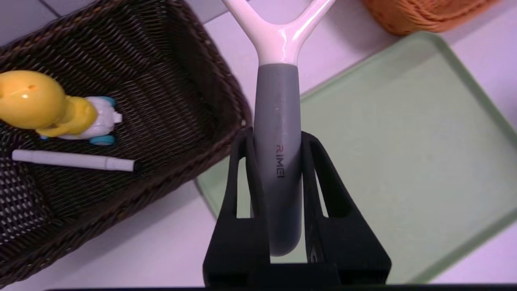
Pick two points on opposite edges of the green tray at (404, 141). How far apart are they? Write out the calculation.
Actual size ≈ 27.3 cm
Edge pixels: (368, 59), (474, 248)
Size in pixels = √((474 - 368)² + (248 - 59)²) = 217 px
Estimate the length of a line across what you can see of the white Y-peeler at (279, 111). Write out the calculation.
Actual size ≈ 8.8 cm
Edge pixels: (279, 24), (279, 255)
Size in pixels = 255 - 24 = 231 px
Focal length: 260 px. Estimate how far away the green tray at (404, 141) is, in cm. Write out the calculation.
Distance from the camera = focal length × actual size / size in pixels = 260 × 27.3 / 217 = 32.7 cm
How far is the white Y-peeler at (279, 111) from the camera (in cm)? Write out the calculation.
Distance from the camera = focal length × actual size / size in pixels = 260 × 8.8 / 231 = 9.9 cm
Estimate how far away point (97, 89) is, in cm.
33.4
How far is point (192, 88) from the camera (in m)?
0.345
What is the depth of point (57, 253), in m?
0.224
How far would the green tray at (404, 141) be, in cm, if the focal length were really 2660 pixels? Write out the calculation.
Distance from the camera = focal length × actual size / size in pixels = 2660 × 27.3 / 217 = 334.6 cm
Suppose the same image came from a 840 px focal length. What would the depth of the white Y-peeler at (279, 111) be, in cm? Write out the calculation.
Distance from the camera = focal length × actual size / size in pixels = 840 × 8.8 / 231 = 32.0 cm
